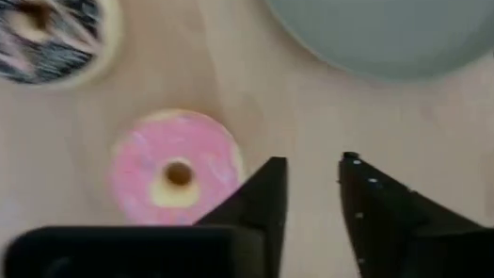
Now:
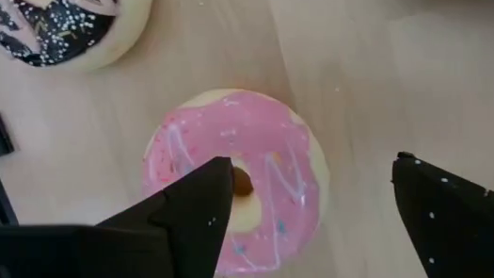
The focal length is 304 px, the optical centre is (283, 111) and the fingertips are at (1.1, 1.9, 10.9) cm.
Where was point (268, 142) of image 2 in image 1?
[208, 148]
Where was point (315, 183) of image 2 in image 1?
[237, 174]
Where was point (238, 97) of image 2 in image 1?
[186, 116]
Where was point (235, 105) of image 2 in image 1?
[184, 120]
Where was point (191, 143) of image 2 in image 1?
[152, 146]
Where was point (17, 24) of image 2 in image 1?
[9, 52]
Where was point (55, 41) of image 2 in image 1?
[42, 68]
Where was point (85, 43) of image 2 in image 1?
[67, 70]
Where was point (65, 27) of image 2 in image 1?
[54, 59]
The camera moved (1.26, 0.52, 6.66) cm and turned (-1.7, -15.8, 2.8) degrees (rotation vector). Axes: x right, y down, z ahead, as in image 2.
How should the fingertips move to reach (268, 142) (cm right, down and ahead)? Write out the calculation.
In image 1: (208, 148)
Lens distortion: small
Corrected for the turn = (208, 148) rotated by (1.7, 15.8, -2.8) degrees = (295, 139)
Shift in x = 295 - 268 = 27 px
Pixels from centre = 295 - 283 = 12 px
Depth = (focal length * move right - pixels from centre * move ahead) / shift = (304 * 1.26 - 12 * 6.66) / 27 = (383.04 - 79.92) / 27 = 303.12 / 27 = 11.2 cm
Right of the camera = (x - centre x) * depth / focal length = (268 - 283) * 11.2 / 304 = -0.6 cm
Down from the camera = (y - centre y) * depth / focal length = (142 - 111) * 11.2 / 304 = 1.1 cm
Offset = (right, down, depth) - fingertips = (-0.6, 1.1, 11.2) - (1.1, 1.9, 10.9) = (-1.7, -0.8, 0.3) cm
Between the fingers? maybe
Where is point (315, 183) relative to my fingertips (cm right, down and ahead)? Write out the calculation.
In image 1: (237, 174)
Lens distortion: small
Corrected for the turn = (237, 174) rotated by (1.7, 15.8, -2.8) degrees = (324, 165)
Shift in y = 165 - 183 = -18 px
Pixels from centre = 165 - 111 = 54 px
Depth = (focal length * move down - pixels from centre * move ahead) / shift = (304 * 0.52 - 54 * 6.66) / (-18) = (158.08 - 359.64) / (-18) = -201.56 / (-18) = 11.2 cm
Right of the camera = (x - centre x) * depth / focal length = (315 - 283) * 11.2 / 304 = 1.2 cm
Down from the camera = (y - centre y) * depth / focal length = (183 - 111) * 11.2 / 304 = 2.7 cm
Offset = (right, down, depth) - fingertips = (1.2, 2.7, 11.2) - (1.1, 1.9, 10.9) = (0.1, 0.8, 0.3) cm
Between the fingers? yes
